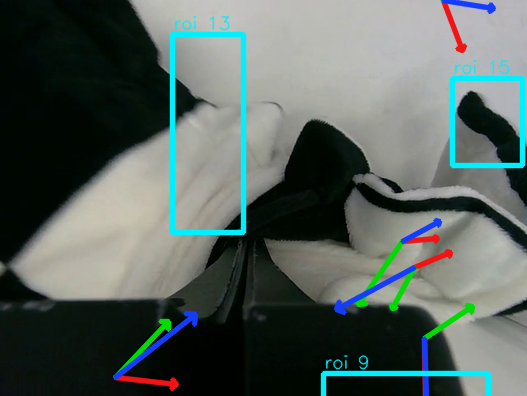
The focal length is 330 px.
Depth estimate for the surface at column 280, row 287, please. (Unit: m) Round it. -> Roughly 0.08 meters.
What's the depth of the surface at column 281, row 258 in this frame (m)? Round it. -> Roughly 0.16 meters.
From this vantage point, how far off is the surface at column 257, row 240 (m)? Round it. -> Roughly 0.13 meters.
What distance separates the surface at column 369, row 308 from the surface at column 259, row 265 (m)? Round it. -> Roughly 0.07 meters.
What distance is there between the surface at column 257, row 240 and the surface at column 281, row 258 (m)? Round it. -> Roughly 0.03 meters.
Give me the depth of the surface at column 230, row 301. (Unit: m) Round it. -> Roughly 0.08 meters.
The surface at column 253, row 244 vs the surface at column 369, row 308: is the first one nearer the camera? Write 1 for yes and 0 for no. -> 0
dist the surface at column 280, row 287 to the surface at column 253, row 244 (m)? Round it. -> Roughly 0.04 meters.
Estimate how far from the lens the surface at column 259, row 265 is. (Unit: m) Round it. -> Roughly 0.10 meters.
